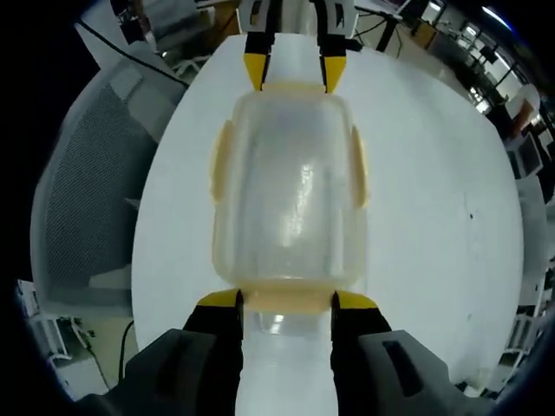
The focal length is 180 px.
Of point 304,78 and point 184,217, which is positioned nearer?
point 184,217

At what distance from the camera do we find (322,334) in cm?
18.0

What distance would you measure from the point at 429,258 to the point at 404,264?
0.175ft

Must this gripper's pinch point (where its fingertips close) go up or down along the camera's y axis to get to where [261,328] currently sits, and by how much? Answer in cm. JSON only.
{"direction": "down", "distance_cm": 8.2}

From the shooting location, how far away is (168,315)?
0.583ft

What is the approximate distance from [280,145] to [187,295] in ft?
0.681

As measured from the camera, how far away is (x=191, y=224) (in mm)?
208

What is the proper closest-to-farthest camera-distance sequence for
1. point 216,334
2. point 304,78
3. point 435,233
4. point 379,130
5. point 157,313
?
point 216,334 < point 157,313 < point 435,233 < point 379,130 < point 304,78

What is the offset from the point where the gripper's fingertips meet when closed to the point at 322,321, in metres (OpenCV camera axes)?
(0.033, 0.075, 0.056)

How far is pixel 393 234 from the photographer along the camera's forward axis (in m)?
0.210

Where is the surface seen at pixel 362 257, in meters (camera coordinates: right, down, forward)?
(0.093, 0.057, 0.202)

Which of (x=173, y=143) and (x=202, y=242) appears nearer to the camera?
(x=202, y=242)

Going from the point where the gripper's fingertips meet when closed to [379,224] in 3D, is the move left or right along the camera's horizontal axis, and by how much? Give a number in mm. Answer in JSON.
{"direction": "right", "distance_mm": 109}

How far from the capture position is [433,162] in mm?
241

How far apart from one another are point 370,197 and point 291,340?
8.03 inches

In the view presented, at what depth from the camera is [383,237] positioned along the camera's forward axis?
208 mm

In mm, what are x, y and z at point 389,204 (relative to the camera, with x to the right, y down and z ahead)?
(141, -8, 219)

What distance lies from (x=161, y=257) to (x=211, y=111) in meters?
0.234

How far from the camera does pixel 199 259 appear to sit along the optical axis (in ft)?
0.650

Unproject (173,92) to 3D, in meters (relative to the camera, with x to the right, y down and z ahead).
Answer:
(-0.219, -0.234, 0.258)

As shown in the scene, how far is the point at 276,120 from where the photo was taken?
0.184 meters

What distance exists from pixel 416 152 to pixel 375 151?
3.60 inches

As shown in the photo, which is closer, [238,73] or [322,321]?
[322,321]

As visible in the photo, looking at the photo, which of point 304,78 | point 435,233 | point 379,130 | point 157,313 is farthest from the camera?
point 304,78

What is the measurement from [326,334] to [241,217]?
6.68 inches

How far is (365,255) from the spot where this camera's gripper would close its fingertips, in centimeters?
11.5

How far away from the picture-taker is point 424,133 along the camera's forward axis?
256mm
